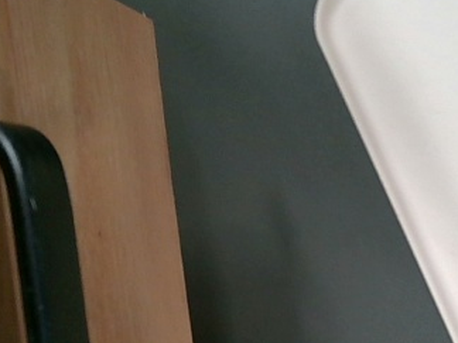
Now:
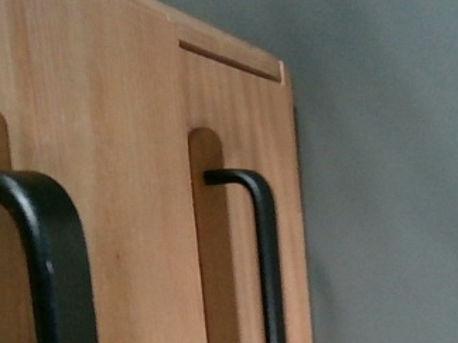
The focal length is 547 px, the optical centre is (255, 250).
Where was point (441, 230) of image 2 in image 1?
hidden
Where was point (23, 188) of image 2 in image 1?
moved
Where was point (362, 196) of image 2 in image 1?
hidden
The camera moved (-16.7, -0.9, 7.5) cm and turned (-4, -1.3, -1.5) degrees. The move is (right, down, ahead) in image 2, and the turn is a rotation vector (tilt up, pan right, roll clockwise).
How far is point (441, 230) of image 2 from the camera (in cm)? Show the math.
Same point in image 1: hidden, so can't triangulate
Depth ≈ 33.8 cm
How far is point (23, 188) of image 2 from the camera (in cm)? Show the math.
Same point in image 1: it moved, so can't triangulate
Depth ≈ 12.5 cm
